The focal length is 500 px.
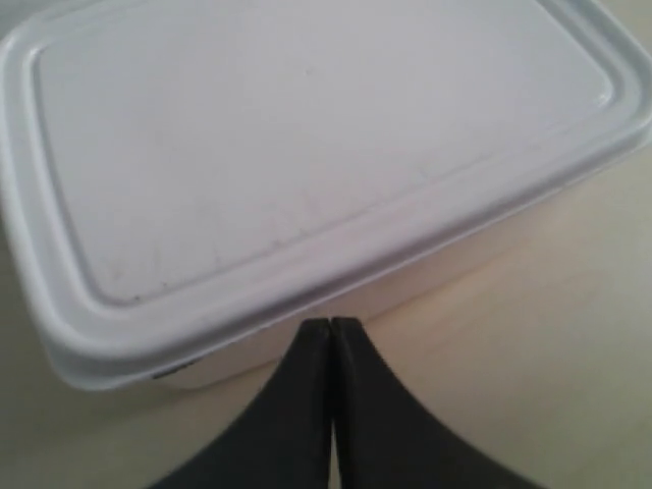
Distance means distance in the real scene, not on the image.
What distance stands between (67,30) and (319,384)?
143 mm

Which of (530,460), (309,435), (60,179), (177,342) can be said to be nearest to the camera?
(309,435)

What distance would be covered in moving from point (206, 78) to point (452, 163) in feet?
0.252

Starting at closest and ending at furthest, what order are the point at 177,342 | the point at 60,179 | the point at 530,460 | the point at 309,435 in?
the point at 309,435, the point at 177,342, the point at 60,179, the point at 530,460

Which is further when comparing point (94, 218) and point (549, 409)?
point (549, 409)

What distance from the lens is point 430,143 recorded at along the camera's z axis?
13.8 centimetres

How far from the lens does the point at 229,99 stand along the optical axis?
147 millimetres

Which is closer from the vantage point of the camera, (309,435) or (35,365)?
(309,435)

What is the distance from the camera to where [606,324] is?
6.95 inches

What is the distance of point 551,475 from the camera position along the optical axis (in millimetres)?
155

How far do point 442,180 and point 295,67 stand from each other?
58mm

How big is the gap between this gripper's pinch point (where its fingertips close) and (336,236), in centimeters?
2.9

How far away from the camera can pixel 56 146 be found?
0.456 feet

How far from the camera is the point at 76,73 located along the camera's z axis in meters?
0.153

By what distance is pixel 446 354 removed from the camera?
173 mm

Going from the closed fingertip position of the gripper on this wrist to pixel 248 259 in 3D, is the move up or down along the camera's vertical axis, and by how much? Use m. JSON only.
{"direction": "up", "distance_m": 0.023}

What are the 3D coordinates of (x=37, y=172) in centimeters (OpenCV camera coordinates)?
(-7.6, -1.3, 13.4)

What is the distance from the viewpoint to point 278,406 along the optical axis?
7.8 centimetres

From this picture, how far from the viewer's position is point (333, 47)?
15.7 centimetres

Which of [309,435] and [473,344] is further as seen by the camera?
[473,344]

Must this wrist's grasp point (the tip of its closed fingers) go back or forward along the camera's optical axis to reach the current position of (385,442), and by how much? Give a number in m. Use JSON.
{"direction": "back", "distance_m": 0.052}

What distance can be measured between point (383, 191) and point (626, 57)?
0.091 meters

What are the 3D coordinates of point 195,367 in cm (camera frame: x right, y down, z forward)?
(-4.1, 4.6, 16.1)

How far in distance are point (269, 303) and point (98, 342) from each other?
3.8 cm

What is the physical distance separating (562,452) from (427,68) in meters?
0.126

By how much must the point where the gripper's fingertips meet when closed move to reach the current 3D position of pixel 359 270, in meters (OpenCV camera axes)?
(0.007, -0.020, 0.001)

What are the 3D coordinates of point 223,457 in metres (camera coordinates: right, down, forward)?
(-0.013, 0.030, 0.064)
